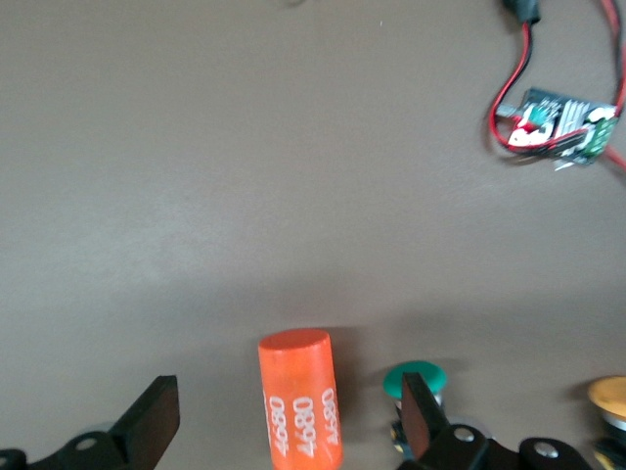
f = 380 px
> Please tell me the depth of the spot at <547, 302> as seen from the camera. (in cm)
Approx. 23.4 centimeters.
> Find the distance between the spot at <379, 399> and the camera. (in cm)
Approx. 25.4 centimeters.
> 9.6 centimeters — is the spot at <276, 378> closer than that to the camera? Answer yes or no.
No.
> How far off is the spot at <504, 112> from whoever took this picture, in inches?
Approx. 9.0 inches.
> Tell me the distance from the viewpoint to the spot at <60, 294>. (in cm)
Approx. 29.2 centimeters.
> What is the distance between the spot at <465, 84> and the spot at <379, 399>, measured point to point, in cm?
Approx. 21.3 centimeters.
